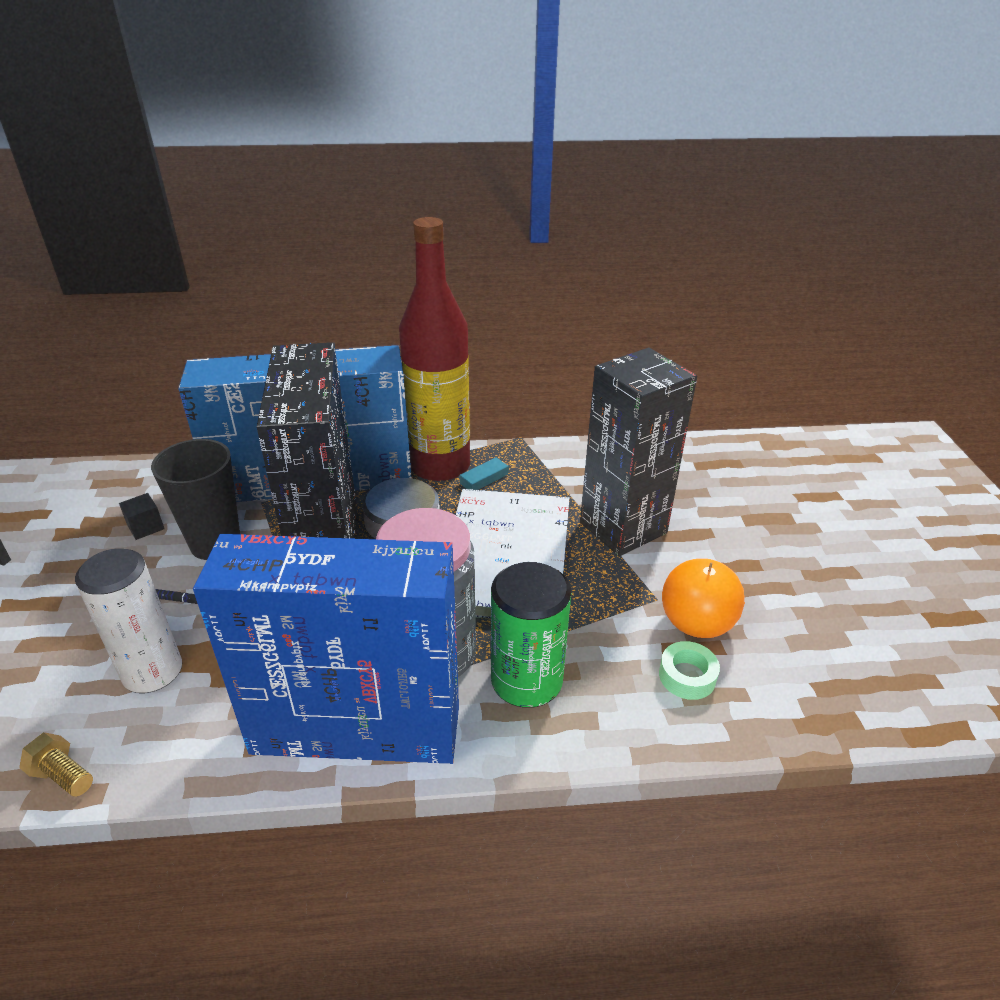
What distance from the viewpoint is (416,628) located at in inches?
21.33

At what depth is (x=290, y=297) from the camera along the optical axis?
2950mm

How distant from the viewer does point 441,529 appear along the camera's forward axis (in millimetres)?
650

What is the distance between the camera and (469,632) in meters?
0.689

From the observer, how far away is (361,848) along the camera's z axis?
1281mm

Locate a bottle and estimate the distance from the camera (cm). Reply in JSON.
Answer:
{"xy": [435, 364], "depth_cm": 84.7}

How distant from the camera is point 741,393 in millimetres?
2427

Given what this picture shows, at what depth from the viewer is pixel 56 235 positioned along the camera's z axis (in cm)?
280.8

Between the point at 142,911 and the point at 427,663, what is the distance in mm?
959

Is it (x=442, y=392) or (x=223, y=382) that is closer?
(x=223, y=382)

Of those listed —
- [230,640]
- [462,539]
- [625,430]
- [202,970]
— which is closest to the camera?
[230,640]

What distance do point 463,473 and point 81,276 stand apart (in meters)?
2.620

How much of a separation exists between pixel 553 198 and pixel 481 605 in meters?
3.530

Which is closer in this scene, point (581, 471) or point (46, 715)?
point (46, 715)

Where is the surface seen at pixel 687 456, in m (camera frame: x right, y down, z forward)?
(0.240, -0.056, 0.992)

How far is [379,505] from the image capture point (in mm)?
853

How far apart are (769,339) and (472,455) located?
2046mm

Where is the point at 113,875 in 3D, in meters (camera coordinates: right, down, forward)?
(-0.618, 0.601, 1.243)

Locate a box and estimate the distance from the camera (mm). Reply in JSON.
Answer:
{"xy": [336, 645], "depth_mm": 557}
